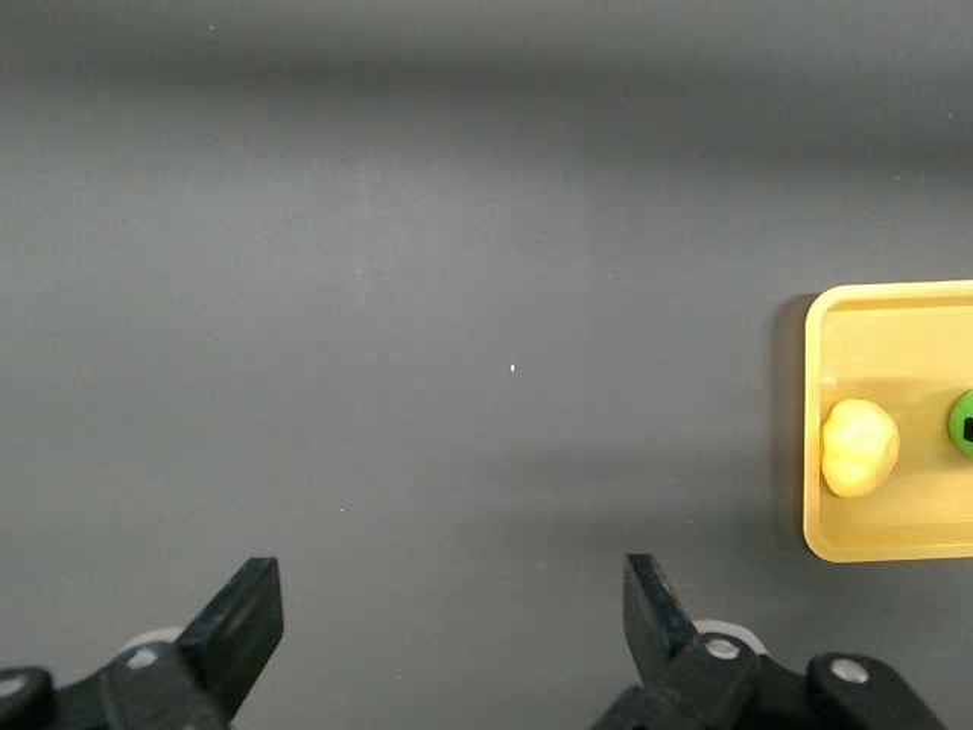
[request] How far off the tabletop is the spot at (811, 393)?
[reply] 3.0 centimetres
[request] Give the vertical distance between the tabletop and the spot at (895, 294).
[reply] 2.5 centimetres
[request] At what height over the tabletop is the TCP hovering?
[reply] 41.0 centimetres
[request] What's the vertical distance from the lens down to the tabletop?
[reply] 56.8 centimetres
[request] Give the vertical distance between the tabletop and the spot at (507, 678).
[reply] 0.0 centimetres
